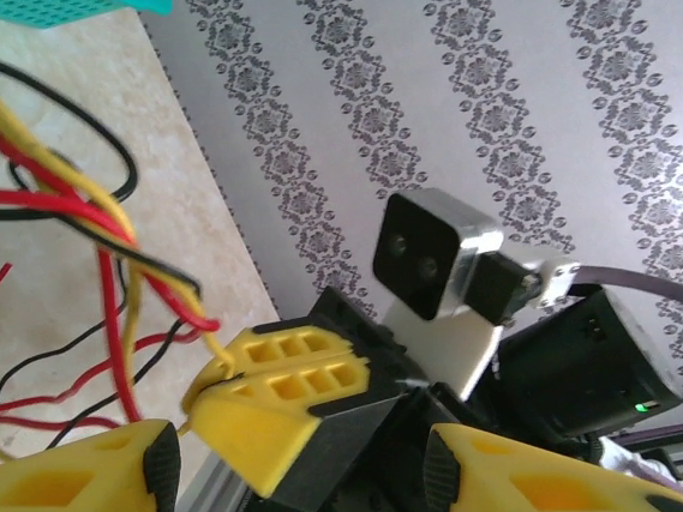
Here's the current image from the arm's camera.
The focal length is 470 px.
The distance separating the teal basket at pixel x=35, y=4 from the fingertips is 14.4 inches.
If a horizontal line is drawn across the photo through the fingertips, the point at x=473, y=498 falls below it.
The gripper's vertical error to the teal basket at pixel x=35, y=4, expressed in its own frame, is 3.8 inches up.
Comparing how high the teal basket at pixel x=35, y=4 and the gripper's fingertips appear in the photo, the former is higher.
